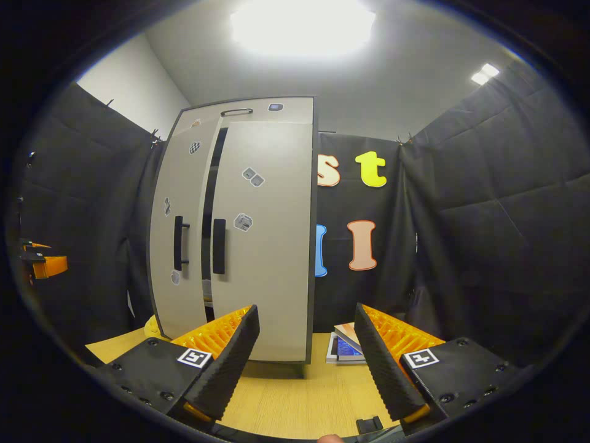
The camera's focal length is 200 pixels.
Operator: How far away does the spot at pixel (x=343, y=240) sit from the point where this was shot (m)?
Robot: Approx. 1.046 meters.
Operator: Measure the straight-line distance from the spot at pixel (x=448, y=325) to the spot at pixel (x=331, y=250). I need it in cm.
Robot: Approx. 80.0 centimeters.
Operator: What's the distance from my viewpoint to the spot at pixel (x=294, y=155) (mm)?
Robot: Approx. 503 millimeters.
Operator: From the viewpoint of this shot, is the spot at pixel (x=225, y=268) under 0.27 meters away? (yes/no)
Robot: No.
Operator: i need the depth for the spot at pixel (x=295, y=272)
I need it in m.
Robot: Approx. 0.473 meters.
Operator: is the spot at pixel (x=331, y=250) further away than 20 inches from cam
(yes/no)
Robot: Yes.
